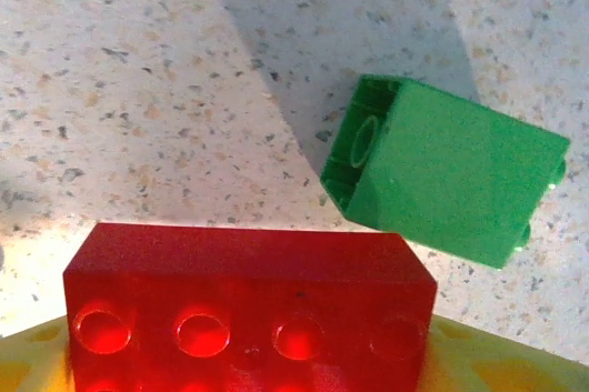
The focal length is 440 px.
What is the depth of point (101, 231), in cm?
8.6
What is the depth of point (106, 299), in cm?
7.2
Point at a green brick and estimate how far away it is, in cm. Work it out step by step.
Location: (440, 169)
Edge pixels: (338, 133), (536, 206)
Span in pixels = sqrt((536 - 338)**2 + (206 - 133)**2) = 211 px
True span ~ 4.6 cm
Distance = focal length * true span / span in pixels = 440 * 4.6 / 211 = 9.6 cm
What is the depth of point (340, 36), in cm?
11.3
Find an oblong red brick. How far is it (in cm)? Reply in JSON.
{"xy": [251, 323], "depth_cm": 7.3}
